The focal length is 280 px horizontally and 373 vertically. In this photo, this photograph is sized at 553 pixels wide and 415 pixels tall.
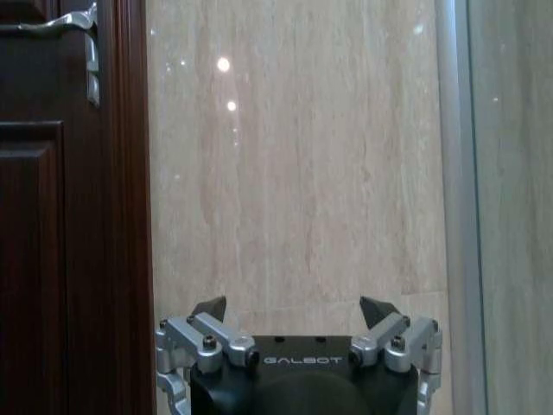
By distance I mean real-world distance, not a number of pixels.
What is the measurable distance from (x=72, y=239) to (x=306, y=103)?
18.39 inches

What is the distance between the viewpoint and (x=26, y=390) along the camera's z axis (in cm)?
50.0

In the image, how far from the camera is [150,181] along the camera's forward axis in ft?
1.430

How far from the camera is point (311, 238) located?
0.464 metres

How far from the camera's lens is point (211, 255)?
0.443m

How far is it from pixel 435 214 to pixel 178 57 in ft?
1.582

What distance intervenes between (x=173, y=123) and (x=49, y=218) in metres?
0.288

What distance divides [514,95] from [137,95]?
666mm

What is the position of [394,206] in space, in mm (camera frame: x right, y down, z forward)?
(199, -4, 484)

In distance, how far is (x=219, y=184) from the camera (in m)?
0.448

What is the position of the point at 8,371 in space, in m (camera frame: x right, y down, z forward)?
(-0.488, 0.219, 0.498)

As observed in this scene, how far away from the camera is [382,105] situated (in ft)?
1.601

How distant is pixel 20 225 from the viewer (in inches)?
19.84

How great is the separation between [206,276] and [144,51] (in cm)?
27.7

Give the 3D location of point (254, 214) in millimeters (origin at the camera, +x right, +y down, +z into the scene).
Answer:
(-41, 6, 454)

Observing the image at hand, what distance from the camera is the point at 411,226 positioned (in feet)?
1.597

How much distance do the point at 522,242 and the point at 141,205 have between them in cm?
66.2

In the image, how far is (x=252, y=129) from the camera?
458 millimetres
